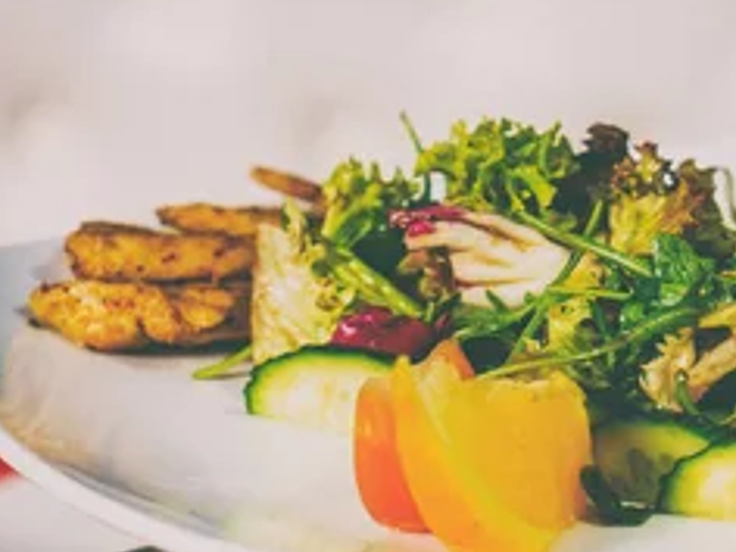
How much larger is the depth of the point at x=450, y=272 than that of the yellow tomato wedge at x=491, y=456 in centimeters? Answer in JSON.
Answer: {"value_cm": 11.6}
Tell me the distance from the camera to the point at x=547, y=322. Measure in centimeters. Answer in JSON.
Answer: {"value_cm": 65.4}
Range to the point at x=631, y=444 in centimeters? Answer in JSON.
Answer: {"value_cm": 60.5}
